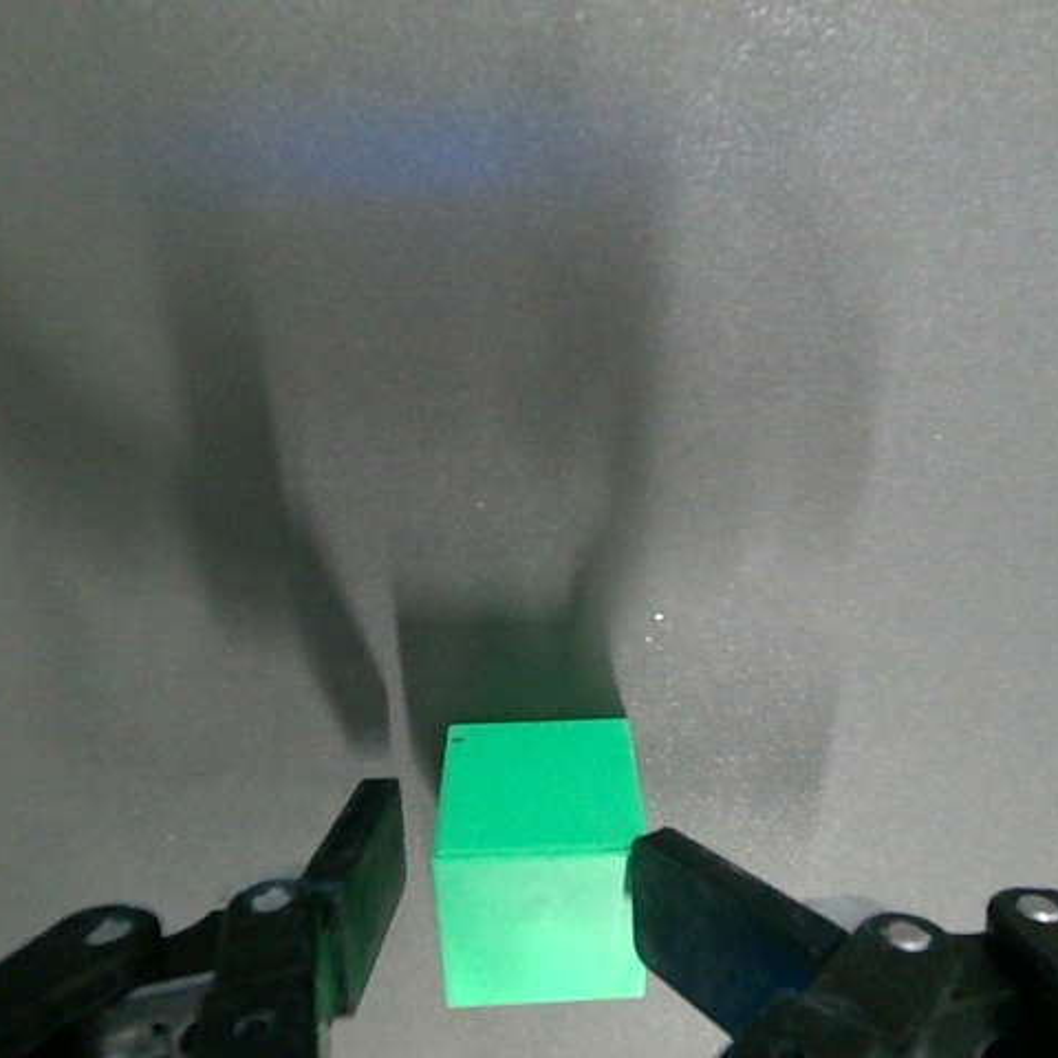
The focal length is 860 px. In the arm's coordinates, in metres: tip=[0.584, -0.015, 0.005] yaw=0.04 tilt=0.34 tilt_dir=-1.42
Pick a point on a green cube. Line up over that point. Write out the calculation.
Green cube: at (538, 803)
Spot straight below the gripper: (528, 861)
Offset right in the picture ≈ 0.003 m
Offset up in the picture ≈ 0.027 m
Picture right, in the arm's axes = (cos(yaw), sin(yaw)) = (cos(0.04), sin(0.04)) = (0.999, 0.040)
Picture up, in the arm's axes = (-sin(yaw), cos(yaw)) = (-0.040, 0.999)
Move = offset right × picture right + offset up × picture up = 0.003 × (0.999, 0.040) + 0.027 × (-0.040, 0.999) = (0.002, 0.027) m
New position = tip + move = (0.584, -0.015) + (0.002, 0.027) = (0.586, 0.012) m
Distance to move = √(0.002² + 0.027²) = 0.027 m
Lined up before moving (within 0.02 m)? 0.027 ≥ 0.02, so no
